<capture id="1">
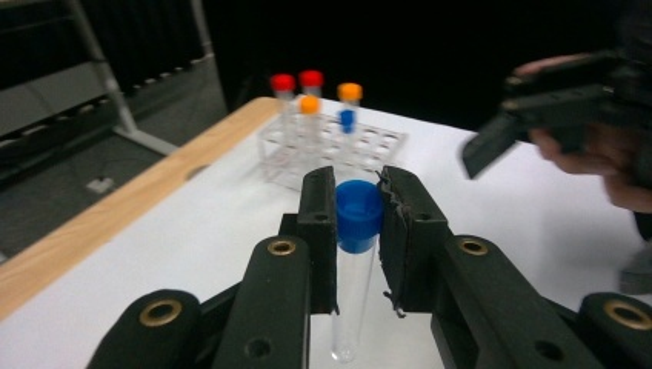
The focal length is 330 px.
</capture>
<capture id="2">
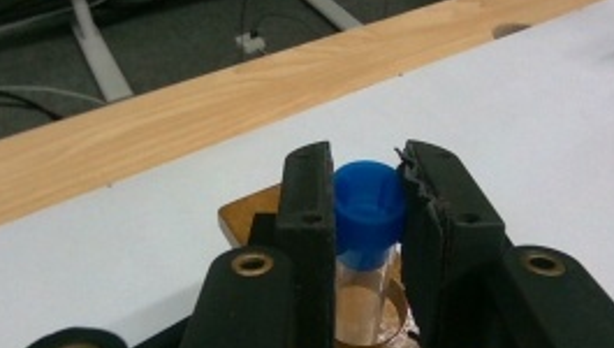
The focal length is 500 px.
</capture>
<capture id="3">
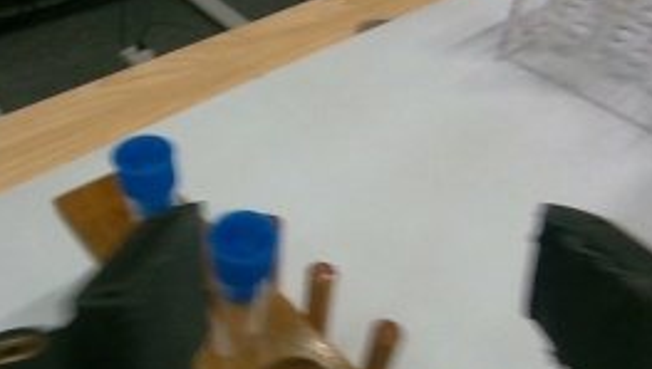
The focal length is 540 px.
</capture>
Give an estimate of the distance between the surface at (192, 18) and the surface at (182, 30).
About 8.4 cm.
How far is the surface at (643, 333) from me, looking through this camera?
About 6.8 cm.
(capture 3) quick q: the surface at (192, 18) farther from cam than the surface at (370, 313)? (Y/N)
Y.
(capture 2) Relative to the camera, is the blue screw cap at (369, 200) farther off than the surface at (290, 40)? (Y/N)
N.
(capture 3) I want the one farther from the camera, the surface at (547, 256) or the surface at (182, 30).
The surface at (182, 30).
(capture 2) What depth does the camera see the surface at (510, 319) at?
About 6.5 cm.
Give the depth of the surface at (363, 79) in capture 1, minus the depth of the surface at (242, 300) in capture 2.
95.4 cm.
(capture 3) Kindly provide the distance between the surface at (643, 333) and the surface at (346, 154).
About 27.1 cm.
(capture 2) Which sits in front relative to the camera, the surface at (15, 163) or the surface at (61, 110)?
The surface at (15, 163).
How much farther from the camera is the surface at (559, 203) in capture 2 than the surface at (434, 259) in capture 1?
18.6 cm.
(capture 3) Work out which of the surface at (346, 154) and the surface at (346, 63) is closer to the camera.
The surface at (346, 154).
